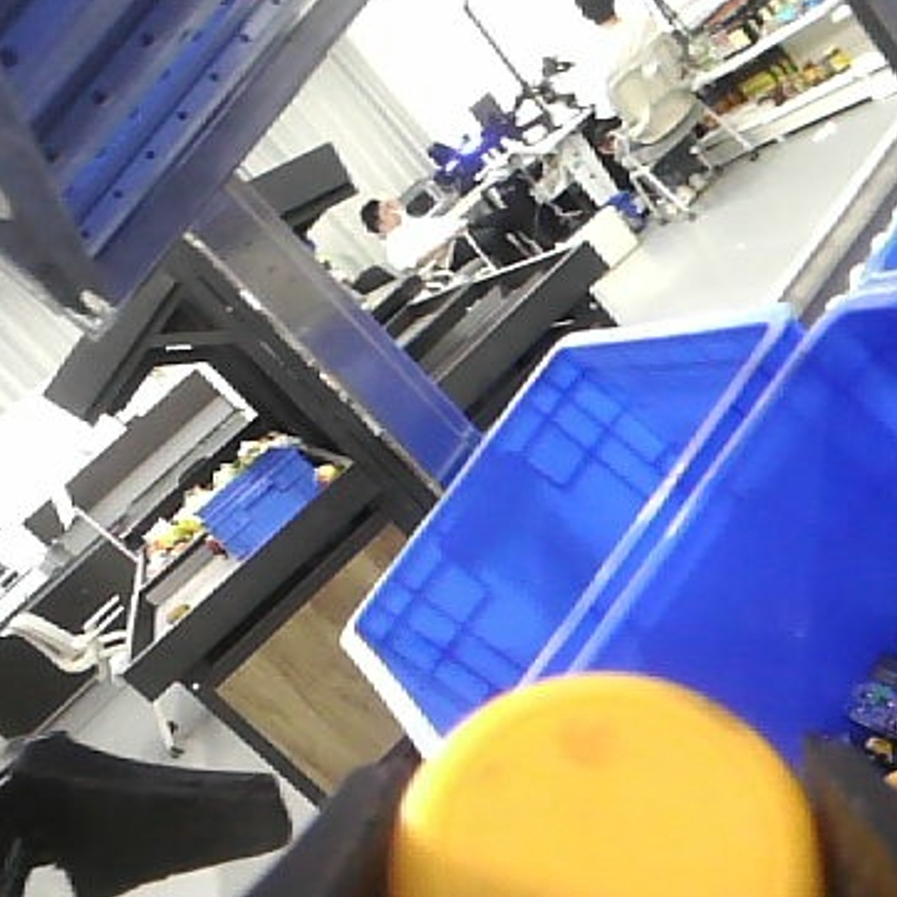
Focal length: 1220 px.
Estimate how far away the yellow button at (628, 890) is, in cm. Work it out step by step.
True size ≈ 3.5 cm
Endpoints: (392, 890), (821, 890)
Size in the image = 821 − 392 = 429 px
Depth = focal length × true size / size in the image = 1220 × 3.5 / 429 = 10.0 cm
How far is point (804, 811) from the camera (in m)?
0.10
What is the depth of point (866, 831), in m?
0.10
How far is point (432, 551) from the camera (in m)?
1.03
